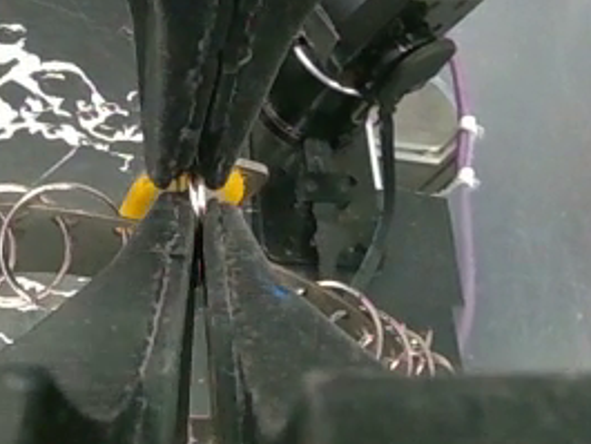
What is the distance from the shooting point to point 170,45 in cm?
11.5

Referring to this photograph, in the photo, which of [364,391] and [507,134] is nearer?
[364,391]

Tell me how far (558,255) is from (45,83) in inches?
12.04

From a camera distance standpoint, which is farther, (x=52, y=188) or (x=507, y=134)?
(x=507, y=134)

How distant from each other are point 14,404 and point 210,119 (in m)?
0.093

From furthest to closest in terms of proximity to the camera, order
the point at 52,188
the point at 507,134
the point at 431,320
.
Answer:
1. the point at 507,134
2. the point at 431,320
3. the point at 52,188

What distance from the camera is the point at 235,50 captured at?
118 mm

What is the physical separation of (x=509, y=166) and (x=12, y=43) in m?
0.300

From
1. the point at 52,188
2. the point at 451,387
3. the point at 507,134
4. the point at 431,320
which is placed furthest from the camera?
the point at 507,134

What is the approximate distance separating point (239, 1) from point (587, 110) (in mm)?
519

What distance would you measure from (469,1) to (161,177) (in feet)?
0.903

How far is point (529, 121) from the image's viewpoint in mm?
564

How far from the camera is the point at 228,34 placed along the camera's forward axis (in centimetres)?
11.6

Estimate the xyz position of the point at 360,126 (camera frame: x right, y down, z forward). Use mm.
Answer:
(35, -53, 481)

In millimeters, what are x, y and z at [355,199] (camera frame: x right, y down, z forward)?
(32, -13, 478)

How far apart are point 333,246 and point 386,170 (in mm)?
49

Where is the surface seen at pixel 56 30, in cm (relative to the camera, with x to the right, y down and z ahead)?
(-13.0, -10.4, 46.0)

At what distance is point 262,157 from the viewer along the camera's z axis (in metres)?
0.474

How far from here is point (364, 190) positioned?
18.96 inches

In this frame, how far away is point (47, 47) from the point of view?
0.454 meters

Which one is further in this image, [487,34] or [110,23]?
[487,34]

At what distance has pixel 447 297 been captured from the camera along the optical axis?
48.3 centimetres

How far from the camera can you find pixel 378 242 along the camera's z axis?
0.467 m
